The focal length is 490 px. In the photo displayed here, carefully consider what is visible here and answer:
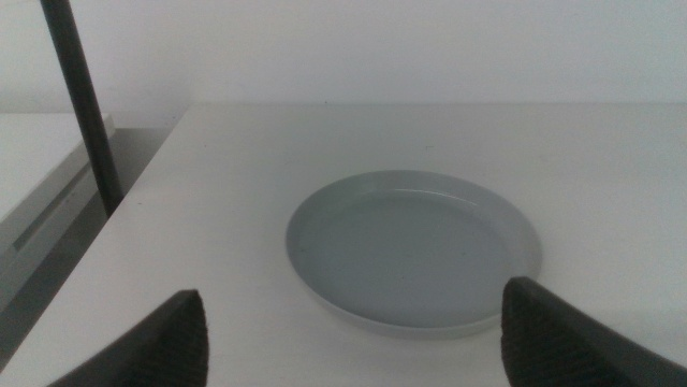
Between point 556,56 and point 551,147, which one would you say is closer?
point 551,147

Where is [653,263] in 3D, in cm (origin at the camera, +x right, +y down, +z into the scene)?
(23.0, 5.2, 36.2)

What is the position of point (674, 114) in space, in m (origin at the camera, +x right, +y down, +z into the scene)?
(0.411, -0.098, 0.604)

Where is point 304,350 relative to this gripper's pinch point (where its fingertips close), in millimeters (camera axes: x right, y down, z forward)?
(-28, 65, 178)

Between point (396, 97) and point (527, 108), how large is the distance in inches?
6.59

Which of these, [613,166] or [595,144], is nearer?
[613,166]

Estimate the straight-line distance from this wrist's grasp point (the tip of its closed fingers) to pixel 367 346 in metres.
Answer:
0.191

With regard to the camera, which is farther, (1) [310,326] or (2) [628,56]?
(2) [628,56]

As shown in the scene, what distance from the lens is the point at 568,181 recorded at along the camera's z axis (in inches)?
18.46

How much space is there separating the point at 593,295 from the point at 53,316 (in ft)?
1.192

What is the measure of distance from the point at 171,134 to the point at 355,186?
0.255 meters

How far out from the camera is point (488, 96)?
626 millimetres

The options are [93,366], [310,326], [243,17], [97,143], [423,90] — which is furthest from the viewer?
[423,90]

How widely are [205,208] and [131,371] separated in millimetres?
364

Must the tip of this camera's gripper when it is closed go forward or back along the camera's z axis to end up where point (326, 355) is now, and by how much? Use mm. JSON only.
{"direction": "forward", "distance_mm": 175}

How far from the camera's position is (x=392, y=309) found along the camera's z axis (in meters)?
0.324

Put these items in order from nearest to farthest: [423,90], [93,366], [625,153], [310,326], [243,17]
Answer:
[93,366] → [310,326] → [625,153] → [243,17] → [423,90]

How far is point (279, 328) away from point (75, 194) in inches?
13.50

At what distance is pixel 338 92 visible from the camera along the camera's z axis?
0.630 meters

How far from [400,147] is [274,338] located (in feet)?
0.946

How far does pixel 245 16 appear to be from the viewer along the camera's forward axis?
0.582m

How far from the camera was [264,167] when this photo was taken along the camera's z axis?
0.498 m

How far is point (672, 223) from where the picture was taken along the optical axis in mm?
407

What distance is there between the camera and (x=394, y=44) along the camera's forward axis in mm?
594

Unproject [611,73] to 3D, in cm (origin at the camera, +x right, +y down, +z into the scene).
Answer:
(33.2, -14.8, 60.5)

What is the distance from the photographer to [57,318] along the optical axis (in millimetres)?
322

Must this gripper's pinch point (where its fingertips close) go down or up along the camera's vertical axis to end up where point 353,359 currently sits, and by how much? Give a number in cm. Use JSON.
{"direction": "down", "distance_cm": 6.8}
